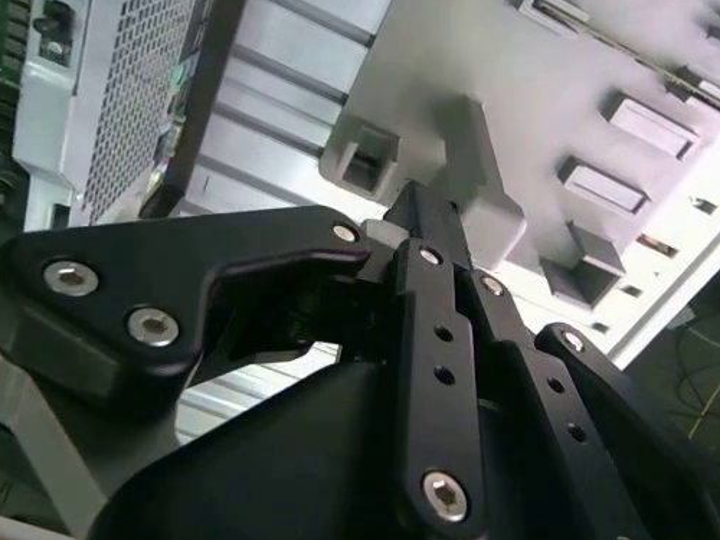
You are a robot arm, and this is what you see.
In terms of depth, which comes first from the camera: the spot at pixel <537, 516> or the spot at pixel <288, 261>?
The spot at pixel <537, 516>.
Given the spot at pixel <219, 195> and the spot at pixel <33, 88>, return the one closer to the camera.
The spot at pixel <33, 88>.
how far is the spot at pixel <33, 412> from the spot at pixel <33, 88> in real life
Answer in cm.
Around 15.2 centimetres.
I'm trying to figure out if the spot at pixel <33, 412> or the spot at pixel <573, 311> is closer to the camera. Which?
The spot at pixel <33, 412>.
